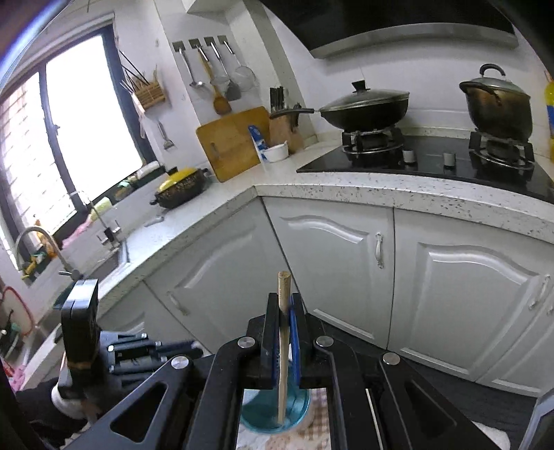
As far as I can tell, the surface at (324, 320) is 95.7 cm from the camera.
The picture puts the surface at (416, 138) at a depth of 58.4 cm.
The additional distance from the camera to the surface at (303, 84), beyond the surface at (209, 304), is 18.6 cm.
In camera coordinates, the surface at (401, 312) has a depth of 55.3 cm.
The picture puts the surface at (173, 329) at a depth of 59.1 cm.
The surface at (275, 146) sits 89.9 cm from the camera.
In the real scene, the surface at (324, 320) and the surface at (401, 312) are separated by 45.8 cm, point to point.
